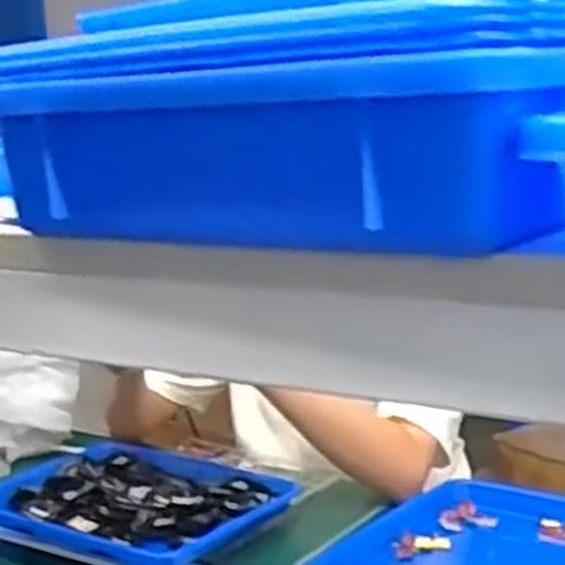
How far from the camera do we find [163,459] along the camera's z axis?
1.18 meters

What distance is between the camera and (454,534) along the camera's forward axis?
103.7 centimetres

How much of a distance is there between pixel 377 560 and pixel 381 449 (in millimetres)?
147

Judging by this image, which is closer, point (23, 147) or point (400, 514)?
point (23, 147)

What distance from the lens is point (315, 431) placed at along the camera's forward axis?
3.572 ft

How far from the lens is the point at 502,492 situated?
3.695 ft

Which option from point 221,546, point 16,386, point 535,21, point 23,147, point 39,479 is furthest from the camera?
point 16,386

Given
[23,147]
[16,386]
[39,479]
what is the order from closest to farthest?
[23,147] → [39,479] → [16,386]

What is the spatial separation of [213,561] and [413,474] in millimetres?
251

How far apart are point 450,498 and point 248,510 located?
0.742 ft

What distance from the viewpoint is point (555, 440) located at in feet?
7.63

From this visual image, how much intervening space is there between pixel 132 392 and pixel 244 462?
166 millimetres

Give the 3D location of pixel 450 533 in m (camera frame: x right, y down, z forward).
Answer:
(0.173, 0.257, 1.039)

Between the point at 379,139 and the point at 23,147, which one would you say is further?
the point at 23,147

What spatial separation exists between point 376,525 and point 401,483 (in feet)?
0.23

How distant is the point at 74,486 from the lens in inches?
44.10

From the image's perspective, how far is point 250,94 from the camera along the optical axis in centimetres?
32.6

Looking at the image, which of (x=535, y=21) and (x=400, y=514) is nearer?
(x=535, y=21)

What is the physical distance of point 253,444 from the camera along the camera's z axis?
1.37 metres

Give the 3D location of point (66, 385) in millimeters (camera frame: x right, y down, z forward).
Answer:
(-290, 138, 1372)

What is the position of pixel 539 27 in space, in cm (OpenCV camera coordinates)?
(7.9, -7.8, 32.6)

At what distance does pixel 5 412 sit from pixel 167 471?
24.6 cm

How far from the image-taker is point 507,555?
98.6 cm
